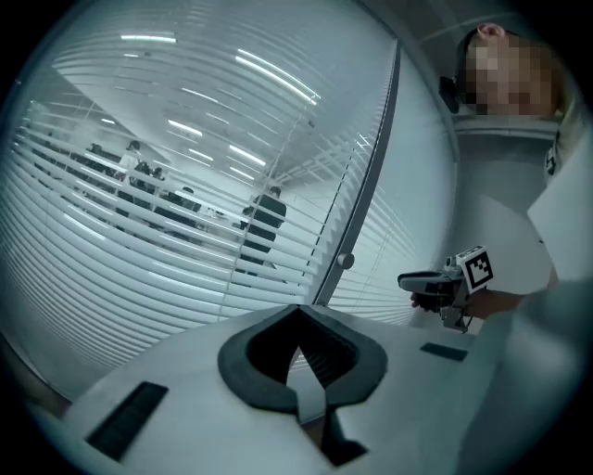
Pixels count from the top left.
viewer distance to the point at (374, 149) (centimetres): 25
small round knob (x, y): (345, 261)
